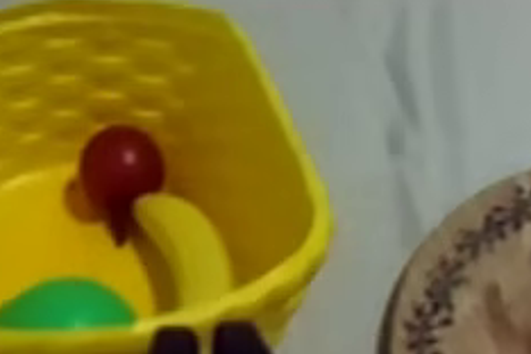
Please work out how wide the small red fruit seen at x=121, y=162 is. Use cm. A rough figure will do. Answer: Roughly 4 cm.
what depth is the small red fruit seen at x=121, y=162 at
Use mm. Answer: 508 mm from the camera.
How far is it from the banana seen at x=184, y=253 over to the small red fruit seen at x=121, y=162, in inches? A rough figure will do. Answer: I get 3 in.
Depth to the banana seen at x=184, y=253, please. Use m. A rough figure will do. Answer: That's 0.47 m.
